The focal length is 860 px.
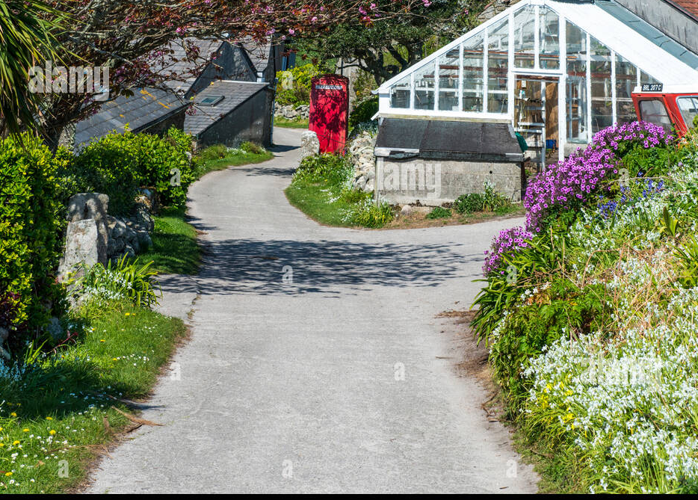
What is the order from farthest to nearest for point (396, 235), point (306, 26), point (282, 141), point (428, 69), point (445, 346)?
point (282, 141)
point (428, 69)
point (396, 235)
point (306, 26)
point (445, 346)

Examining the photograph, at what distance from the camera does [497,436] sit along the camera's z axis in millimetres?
7689

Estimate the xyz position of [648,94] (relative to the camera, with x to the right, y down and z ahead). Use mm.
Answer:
(6803, -3530, 19134)

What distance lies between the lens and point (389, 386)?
9.30m

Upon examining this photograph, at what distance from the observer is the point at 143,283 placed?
12462 millimetres

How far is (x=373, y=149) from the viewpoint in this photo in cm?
2786

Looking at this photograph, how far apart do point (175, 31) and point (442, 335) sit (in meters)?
7.27

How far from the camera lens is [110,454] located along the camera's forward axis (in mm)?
7106

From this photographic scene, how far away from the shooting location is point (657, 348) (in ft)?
23.1

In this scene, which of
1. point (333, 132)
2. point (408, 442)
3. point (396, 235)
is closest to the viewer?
point (408, 442)

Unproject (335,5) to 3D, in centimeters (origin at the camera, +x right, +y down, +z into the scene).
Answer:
(-25, -472, 1651)

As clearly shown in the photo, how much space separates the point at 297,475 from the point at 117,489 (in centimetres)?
129

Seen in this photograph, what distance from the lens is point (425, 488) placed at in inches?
251

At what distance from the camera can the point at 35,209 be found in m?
9.58

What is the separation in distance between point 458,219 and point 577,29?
704cm

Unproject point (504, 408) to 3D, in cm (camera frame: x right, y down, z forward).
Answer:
(150, 153, 831)

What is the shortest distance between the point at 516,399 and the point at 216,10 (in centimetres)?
977

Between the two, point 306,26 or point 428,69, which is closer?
point 306,26

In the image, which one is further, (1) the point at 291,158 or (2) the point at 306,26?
(1) the point at 291,158

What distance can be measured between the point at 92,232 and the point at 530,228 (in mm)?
6349

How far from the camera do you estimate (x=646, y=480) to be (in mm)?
5515

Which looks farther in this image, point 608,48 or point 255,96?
point 255,96
